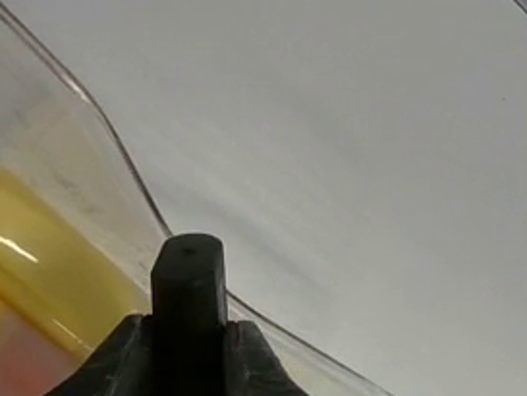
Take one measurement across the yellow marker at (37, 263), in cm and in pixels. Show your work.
Actual size ≈ 2.2 cm
Endpoints: (6, 300), (71, 226)
Apparent size = √((71 − 6)² + (300 − 226)²) = 98 px
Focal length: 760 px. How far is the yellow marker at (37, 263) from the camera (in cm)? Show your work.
Distance from the camera = focal length × actual size / apparent size = 760 × 2.2 / 98 = 17.1 cm
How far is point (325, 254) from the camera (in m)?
0.225
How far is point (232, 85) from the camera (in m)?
0.212
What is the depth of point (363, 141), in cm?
23.5
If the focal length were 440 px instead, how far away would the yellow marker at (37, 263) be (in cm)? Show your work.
Distance from the camera = focal length × actual size / apparent size = 440 × 2.2 / 98 = 9.9 cm
